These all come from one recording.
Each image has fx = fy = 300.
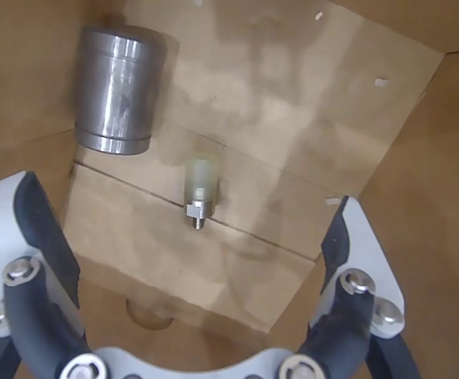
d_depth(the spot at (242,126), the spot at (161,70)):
32 millimetres
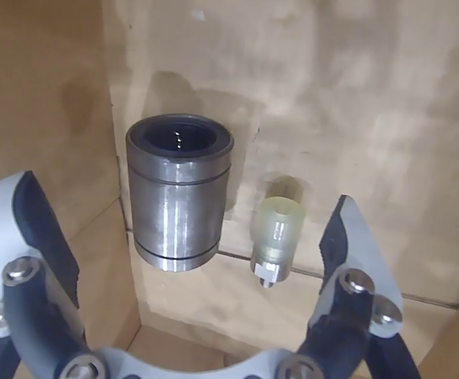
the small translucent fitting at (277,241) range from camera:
169 millimetres
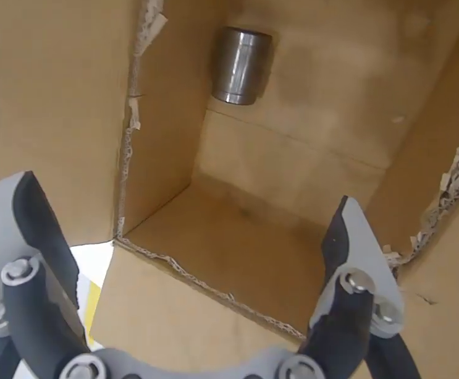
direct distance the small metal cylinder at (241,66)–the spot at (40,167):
204 millimetres
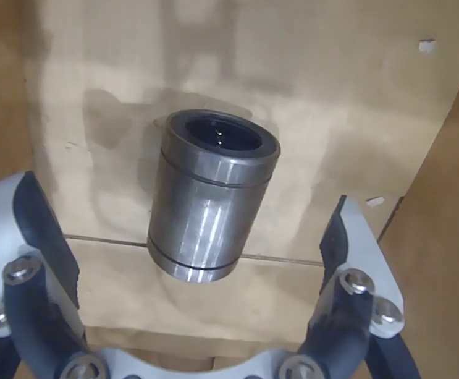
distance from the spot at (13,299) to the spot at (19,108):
104 millimetres
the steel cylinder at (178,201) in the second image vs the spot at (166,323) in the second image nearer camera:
the steel cylinder at (178,201) in the second image
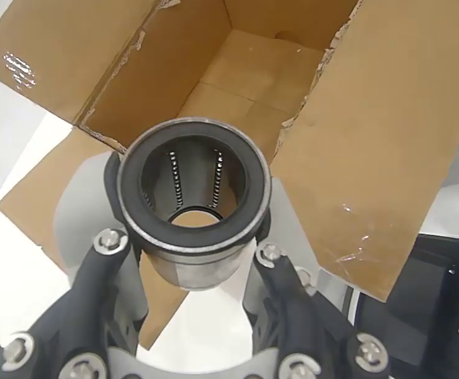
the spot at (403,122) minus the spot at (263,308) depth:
121 millimetres
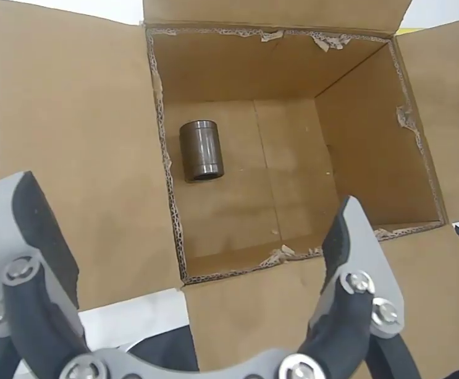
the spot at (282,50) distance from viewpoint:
341 millimetres
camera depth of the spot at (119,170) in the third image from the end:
163 millimetres
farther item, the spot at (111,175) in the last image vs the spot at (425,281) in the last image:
the spot at (425,281) in the last image
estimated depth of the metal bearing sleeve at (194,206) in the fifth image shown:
155 millimetres
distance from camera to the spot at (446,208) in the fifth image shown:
632 millimetres
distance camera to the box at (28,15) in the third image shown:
154 millimetres
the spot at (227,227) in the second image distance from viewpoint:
197 millimetres
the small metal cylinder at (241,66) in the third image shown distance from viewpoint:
292 millimetres
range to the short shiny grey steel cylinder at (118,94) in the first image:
168 millimetres
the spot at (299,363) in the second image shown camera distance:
63 millimetres
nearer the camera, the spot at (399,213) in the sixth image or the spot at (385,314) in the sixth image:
the spot at (385,314) in the sixth image
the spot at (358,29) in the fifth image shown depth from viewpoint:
266 millimetres
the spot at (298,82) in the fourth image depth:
148 millimetres
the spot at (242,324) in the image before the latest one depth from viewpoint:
382 millimetres
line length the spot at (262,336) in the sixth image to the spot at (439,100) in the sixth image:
327 millimetres
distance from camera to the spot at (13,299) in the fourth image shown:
69 millimetres
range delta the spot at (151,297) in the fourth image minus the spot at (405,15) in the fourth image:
84 millimetres
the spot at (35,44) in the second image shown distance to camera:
116 millimetres
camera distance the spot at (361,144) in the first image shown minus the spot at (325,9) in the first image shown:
30 millimetres
